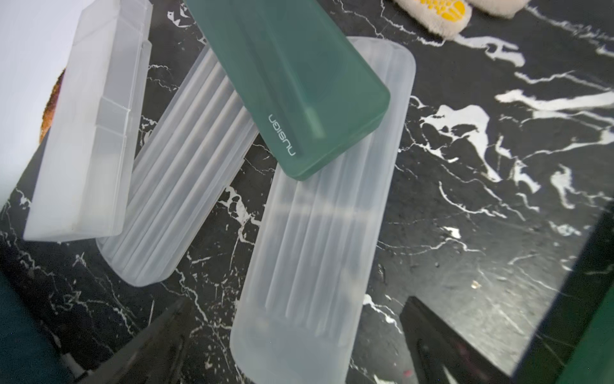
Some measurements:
depth reading for the frosted white pencil case at [316, 259] (inches) = 5.8
extra depth of the spot at [134, 332] over the green pencil case at [292, 83] (inches) = 1.9
the spot at [534, 348] distance to camera (inches) = 4.6
